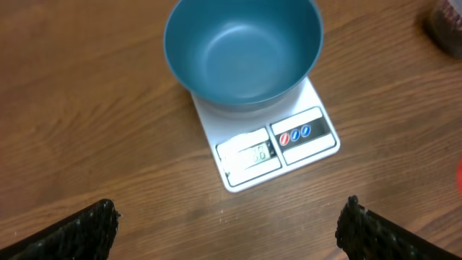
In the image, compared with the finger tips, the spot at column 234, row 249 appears lower.
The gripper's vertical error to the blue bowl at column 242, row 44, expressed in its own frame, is 1.5 inches up.
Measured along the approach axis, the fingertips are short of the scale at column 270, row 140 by 7.3 inches.
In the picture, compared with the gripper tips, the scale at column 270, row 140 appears higher.
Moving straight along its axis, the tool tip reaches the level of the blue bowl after 10.0 inches.
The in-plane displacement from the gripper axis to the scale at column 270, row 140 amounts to 1.9 inches to the right and 2.6 inches down.
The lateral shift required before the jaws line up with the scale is 1.9 inches to the right.
